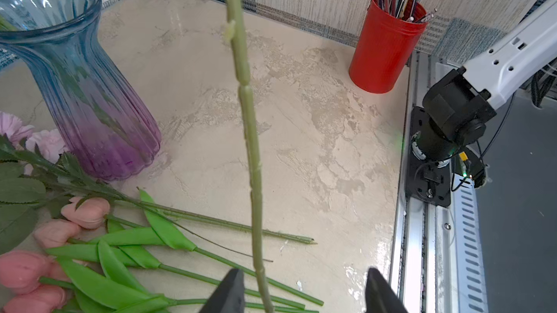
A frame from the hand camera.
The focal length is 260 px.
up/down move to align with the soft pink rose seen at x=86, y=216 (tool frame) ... down: 13.0 cm
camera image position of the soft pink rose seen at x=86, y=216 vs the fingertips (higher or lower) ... higher
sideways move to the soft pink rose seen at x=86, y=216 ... left: 25.7 cm
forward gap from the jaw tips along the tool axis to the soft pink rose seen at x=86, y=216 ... 17.0 cm
